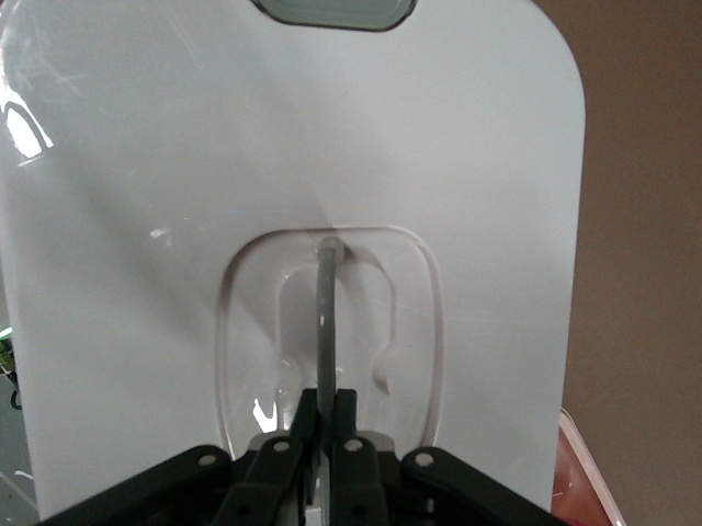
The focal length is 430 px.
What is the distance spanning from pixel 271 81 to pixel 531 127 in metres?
0.121

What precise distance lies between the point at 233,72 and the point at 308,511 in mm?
172

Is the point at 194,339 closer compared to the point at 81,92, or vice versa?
the point at 81,92

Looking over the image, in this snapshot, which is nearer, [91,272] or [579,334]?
[91,272]

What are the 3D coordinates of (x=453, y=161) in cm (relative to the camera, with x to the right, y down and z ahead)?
(4.8, -5.1, 20.4)

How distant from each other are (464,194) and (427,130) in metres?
0.036

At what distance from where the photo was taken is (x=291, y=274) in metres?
0.202

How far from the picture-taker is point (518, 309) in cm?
22.3

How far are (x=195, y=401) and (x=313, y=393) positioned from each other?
0.259 feet

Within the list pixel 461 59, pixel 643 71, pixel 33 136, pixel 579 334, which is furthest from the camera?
pixel 579 334

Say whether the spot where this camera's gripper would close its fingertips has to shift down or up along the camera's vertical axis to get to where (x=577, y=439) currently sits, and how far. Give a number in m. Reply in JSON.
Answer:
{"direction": "down", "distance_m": 0.115}

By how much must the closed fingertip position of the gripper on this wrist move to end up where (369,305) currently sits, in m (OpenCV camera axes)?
(0.018, -0.044, 0.049)

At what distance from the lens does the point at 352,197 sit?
20.1 cm

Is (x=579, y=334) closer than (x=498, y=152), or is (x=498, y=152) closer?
(x=498, y=152)

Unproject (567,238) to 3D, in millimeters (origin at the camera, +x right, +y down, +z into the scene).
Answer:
(106, -15, 211)

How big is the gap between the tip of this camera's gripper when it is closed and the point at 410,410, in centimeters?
7.2

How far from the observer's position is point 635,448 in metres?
0.592

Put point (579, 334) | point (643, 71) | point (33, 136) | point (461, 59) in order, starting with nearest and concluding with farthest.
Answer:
point (33, 136)
point (461, 59)
point (643, 71)
point (579, 334)

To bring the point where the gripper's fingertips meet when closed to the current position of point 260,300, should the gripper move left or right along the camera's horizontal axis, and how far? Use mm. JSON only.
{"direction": "left", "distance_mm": 34}

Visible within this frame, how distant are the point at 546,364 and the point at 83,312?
0.741 ft

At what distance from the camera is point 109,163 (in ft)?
0.573

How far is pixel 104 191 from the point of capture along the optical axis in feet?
0.580

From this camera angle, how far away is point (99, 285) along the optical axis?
0.182 m

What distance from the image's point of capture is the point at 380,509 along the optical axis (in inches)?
3.41

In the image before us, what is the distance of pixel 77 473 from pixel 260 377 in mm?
89

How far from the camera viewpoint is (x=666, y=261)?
49.1 centimetres

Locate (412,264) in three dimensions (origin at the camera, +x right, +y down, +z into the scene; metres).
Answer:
(0.029, -0.002, 0.214)
